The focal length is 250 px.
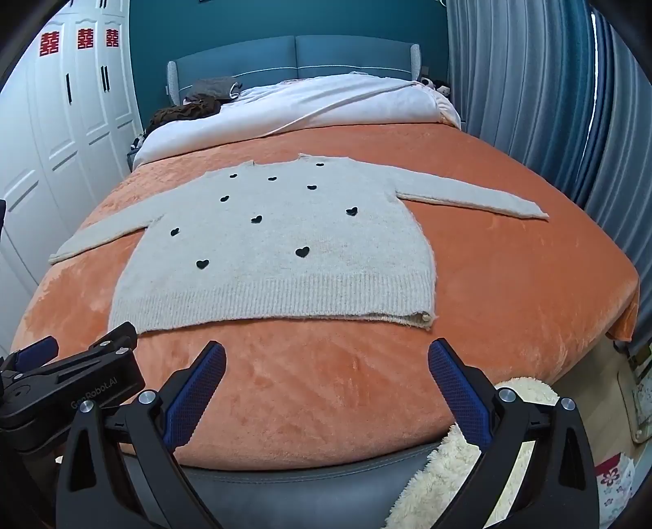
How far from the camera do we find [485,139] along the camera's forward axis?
58.73 inches

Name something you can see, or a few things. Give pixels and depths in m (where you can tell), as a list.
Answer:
- blue headboard (294, 55)
- white duvet (326, 102): 0.967 m
- ribbed hem (285, 301): 0.280 m

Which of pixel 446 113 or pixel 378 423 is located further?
pixel 446 113

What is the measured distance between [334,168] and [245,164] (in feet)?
0.815

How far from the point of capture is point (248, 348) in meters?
0.244

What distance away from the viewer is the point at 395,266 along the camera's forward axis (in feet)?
1.019

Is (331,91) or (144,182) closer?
(144,182)

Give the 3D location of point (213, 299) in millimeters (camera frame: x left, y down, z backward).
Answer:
(139, 34, -282)

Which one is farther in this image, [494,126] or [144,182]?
[494,126]

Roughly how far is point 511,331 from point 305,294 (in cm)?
25.6

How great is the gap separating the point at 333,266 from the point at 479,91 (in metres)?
2.102

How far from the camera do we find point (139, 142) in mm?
1374

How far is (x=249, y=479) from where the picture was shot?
0.171 m

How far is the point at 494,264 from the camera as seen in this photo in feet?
1.085

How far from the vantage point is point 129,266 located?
331mm

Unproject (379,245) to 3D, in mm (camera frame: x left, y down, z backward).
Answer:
(-70, -36, -342)

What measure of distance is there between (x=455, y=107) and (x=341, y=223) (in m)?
2.307

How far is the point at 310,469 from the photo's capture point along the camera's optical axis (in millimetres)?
179
